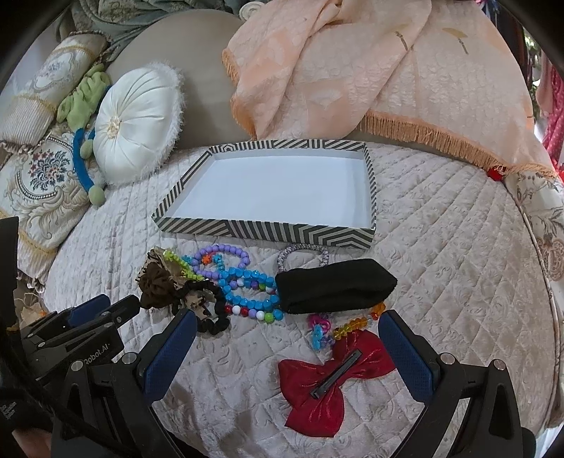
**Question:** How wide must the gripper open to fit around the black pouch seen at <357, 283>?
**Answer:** Approximately 45 millimeters

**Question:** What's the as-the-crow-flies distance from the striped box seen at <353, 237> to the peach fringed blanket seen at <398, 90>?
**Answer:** Approximately 343 millimeters

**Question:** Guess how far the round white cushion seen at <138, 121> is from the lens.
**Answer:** Approximately 392 millimeters

